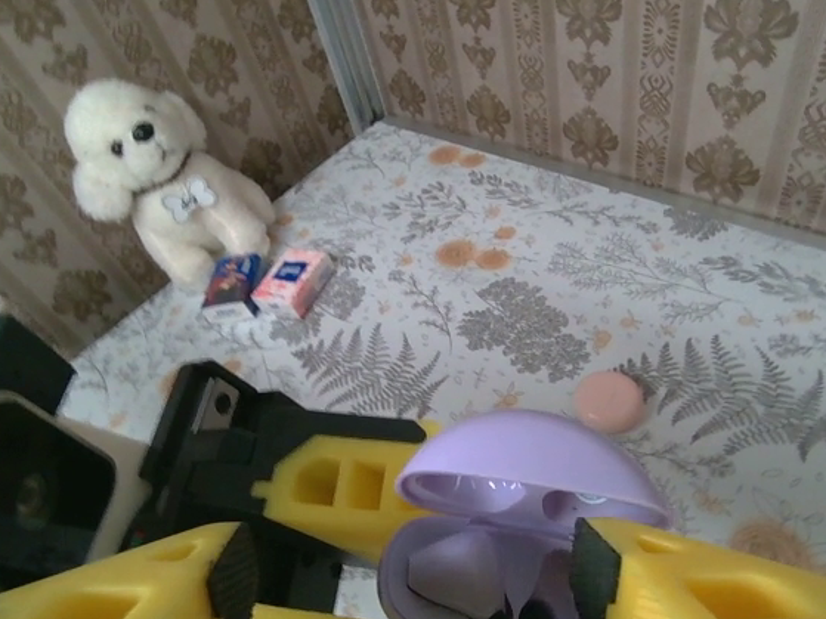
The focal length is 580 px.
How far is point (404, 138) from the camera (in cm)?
76.0
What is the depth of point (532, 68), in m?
0.619
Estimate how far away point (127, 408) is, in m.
0.564
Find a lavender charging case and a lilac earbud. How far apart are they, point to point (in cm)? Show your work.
Lavender charging case: pixel (516, 474), depth ~ 9.3 cm
Lilac earbud: pixel (454, 572), depth ~ 9.9 cm
Offset in the image plane ~ 2.1 cm
Depth offset = 9.9 - 9.3 = 0.6 cm
Straight-line distance = sqrt(offset in the image plane**2 + depth offset**2) = sqrt(2.1**2 + 0.6**2) = 2.2 cm
